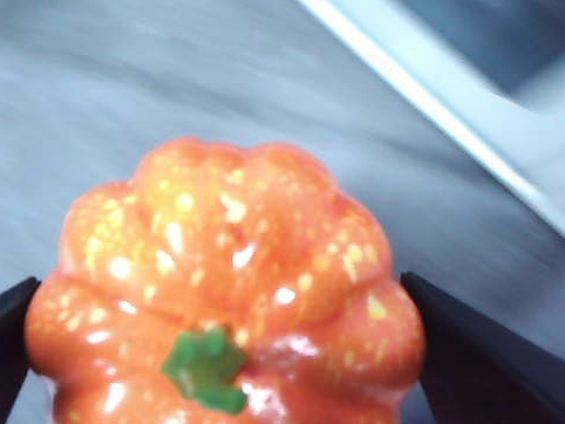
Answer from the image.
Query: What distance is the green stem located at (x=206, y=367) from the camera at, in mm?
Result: Maybe 91 millimetres.
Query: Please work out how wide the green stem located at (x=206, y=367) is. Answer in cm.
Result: My estimate is 1.3 centimetres.
